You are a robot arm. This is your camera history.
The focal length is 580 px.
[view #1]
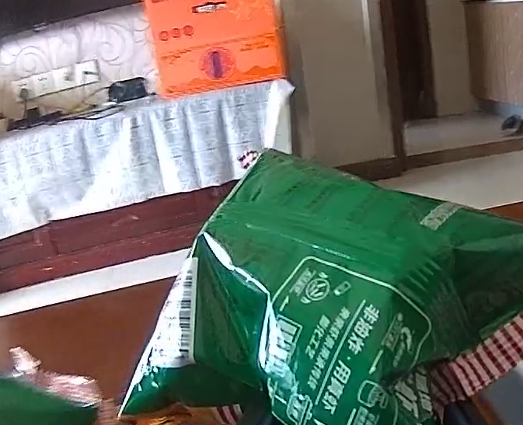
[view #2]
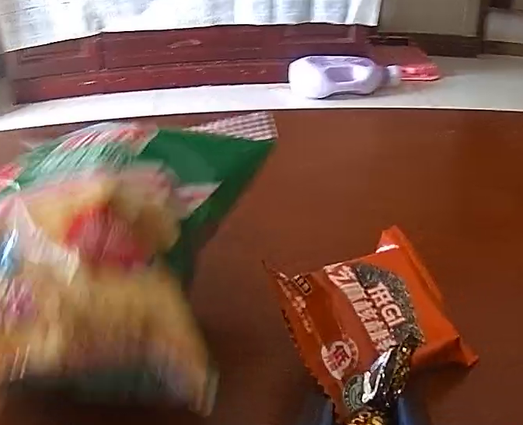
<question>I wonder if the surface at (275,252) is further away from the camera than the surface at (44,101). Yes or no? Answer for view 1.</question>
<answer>No</answer>
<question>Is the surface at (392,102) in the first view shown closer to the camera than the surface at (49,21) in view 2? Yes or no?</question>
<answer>No</answer>
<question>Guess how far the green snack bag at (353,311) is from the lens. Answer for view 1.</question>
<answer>11 centimetres</answer>
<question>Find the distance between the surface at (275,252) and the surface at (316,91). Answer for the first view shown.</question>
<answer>228 centimetres</answer>
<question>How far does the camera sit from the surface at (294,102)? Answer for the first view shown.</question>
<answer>234 centimetres</answer>
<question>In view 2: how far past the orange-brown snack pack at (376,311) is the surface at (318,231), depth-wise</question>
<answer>10 centimetres</answer>
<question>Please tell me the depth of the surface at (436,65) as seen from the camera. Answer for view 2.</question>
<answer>207 centimetres</answer>
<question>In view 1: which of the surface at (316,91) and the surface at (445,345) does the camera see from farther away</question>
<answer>The surface at (316,91)</answer>
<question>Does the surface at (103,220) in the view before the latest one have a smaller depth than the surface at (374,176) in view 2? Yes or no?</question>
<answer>No</answer>
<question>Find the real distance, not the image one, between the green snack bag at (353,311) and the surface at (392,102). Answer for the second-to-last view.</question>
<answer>241 centimetres</answer>
